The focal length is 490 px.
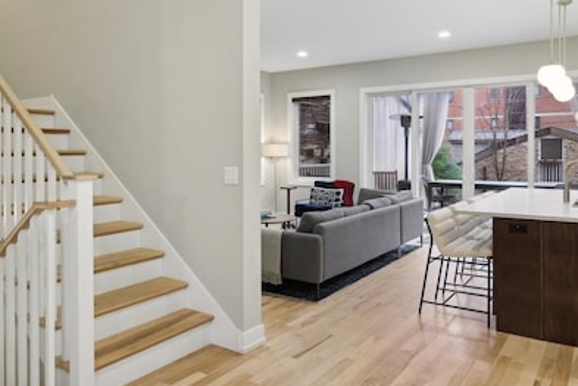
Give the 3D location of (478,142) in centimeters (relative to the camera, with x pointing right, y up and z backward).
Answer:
(280, 75, -727)

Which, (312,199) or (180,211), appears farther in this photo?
(312,199)

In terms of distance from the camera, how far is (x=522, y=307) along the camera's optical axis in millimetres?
3469

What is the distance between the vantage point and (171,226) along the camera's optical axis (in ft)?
11.8

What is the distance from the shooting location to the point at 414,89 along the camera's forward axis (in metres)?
7.61

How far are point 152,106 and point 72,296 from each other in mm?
1717

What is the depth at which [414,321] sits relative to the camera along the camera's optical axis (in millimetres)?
3788

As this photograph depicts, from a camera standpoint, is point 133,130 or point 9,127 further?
point 133,130

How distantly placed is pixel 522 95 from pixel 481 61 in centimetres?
74

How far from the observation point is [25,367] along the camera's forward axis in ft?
8.08

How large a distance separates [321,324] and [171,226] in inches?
53.3

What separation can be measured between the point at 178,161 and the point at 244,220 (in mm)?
738

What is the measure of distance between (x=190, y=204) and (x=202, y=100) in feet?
2.38

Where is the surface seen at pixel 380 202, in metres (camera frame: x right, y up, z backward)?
(1.06, -0.11, -5.71)

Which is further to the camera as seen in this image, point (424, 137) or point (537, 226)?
point (424, 137)

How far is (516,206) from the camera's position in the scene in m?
3.78

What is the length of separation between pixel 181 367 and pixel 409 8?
13.8 feet

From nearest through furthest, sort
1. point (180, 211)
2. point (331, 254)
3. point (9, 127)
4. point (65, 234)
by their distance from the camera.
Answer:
point (65, 234) → point (9, 127) → point (180, 211) → point (331, 254)

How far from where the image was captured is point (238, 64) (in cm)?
311

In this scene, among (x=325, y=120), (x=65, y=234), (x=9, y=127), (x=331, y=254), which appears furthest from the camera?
(x=325, y=120)

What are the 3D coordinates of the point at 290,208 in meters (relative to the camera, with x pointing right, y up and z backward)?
(0.02, -0.28, -8.91)

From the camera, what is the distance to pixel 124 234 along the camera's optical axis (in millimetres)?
3627

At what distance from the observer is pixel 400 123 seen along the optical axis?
8.07 m
